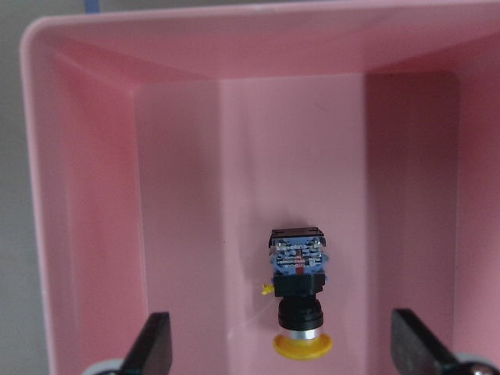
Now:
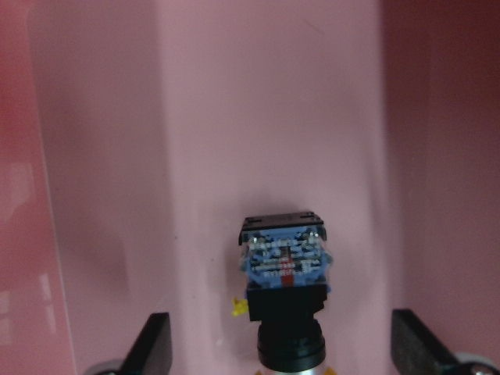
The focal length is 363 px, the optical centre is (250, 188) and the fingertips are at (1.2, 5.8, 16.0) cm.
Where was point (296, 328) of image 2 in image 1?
[305, 302]
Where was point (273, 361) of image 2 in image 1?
[289, 323]
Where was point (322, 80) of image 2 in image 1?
[325, 140]
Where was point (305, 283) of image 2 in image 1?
[311, 273]
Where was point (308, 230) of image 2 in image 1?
[313, 239]
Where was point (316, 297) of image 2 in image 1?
[317, 282]
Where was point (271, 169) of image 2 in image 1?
[290, 197]
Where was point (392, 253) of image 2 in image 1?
[370, 255]
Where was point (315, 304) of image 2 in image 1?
[317, 287]
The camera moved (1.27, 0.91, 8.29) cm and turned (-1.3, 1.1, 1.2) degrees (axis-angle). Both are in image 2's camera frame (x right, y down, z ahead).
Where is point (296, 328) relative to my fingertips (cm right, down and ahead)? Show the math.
In image 1: (305, 302)
Lens distortion: small
With the camera's turn undone = (305, 302) rotated by (1.3, -1.1, -1.2) degrees = (300, 292)
Parallax in y = 292 - 328 = -36 px
Pixels from centre = 292 - 188 = 104 px
Depth = (focal length · move down - pixels from centre · move ahead) / parallax = (363 · 0.91 - 104 · 8.29) / (-36) = (330.33 - 862.16) / (-36) = -531.83 / (-36) = 14.8 cm
Right of the camera = (x - centre x) · depth / focal length = (296 - 250) · 14.8 / 363 = 1.9 cm
Down from the camera = (y - centre y) · depth / focal length = (328 - 188) · 14.8 / 363 = 5.7 cm
Offset = (right, down, depth) - fingertips = (1.9, 5.7, 14.8) - (1.2, 5.8, 16.0) = (0.7, -0.1, -1.2) cm
Between the fingers? yes
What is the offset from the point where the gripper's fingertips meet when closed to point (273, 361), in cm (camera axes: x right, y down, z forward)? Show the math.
In image 1: (289, 323)
Lens distortion: small
With the camera's turn undone = (289, 323) rotated by (1.3, -1.1, -1.2) degrees = (284, 313)
Parallax in y = 313 - 361 = -48 px
Pixels from centre = 313 - 188 = 125 px
Depth = (focal length · move down - pixels from centre · move ahead) / parallax = (363 · 0.91 - 125 · 8.29) / (-48) = (330.33 - 1036.25) / (-48) = -705.92 / (-48) = 14.7 cm
Right of the camera = (x - centre x) · depth / focal length = (273 - 250) · 14.7 / 363 = 0.9 cm
Down from the camera = (y - centre y) · depth / focal length = (361 - 188) · 14.7 / 363 = 7.0 cm
Offset = (right, down, depth) - fingertips = (0.9, 7.0, 14.7) - (1.2, 5.8, 16.0) = (-0.3, 1.2, -1.3) cm
Between the fingers? maybe
